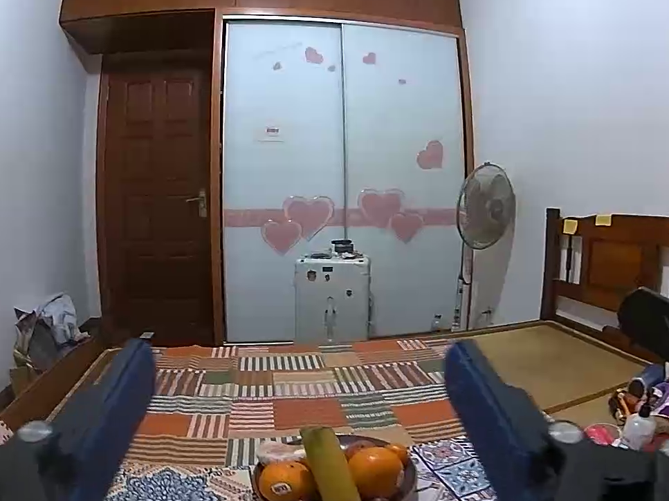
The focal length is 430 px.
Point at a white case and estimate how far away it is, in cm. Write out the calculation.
Location: (332, 294)
Edges: (295, 299), (369, 298)
Span in pixels = √((369 - 295)² + (299 - 298)²) = 74 px
Real span ≈ 35.7 cm
Distance = focal length × real span / span in pixels = 430 × 35.7 / 74 = 207.4 cm
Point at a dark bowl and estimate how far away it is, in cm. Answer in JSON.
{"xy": [413, 479], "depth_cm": 42.2}
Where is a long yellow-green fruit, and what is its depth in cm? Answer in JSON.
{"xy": [332, 470], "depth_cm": 37.7}
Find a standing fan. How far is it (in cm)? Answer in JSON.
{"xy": [486, 208], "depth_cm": 193.1}
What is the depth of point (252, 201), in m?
2.339
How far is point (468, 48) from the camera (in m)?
2.376
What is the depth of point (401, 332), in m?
2.444
